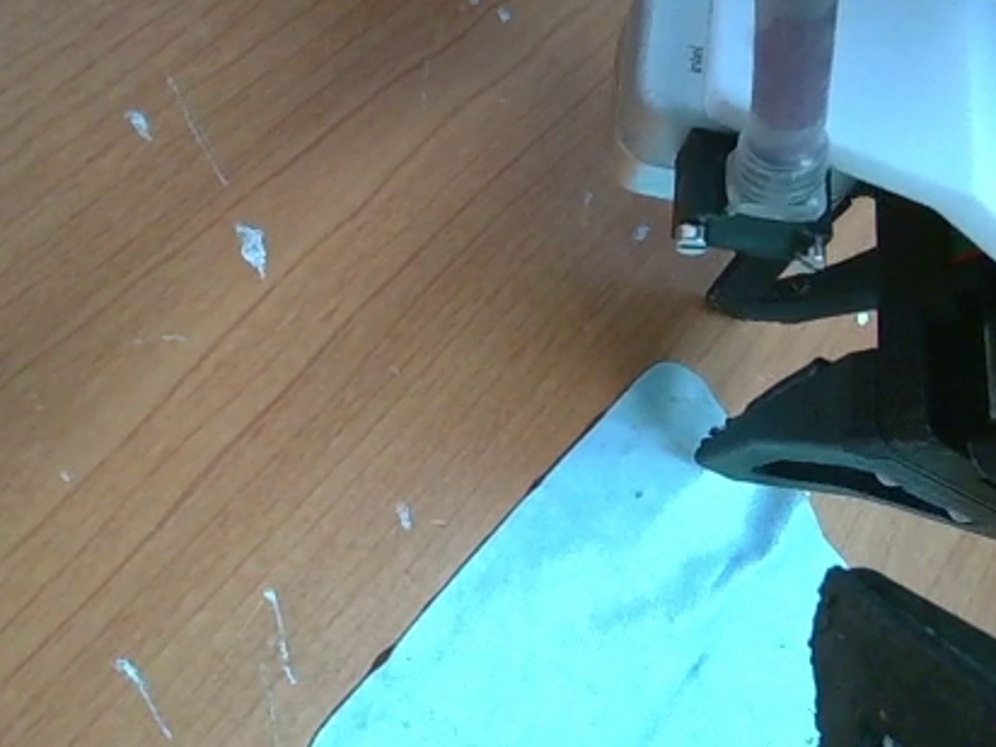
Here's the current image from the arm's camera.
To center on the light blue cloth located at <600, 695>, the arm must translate right.
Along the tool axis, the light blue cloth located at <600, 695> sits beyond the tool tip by 91 millimeters.
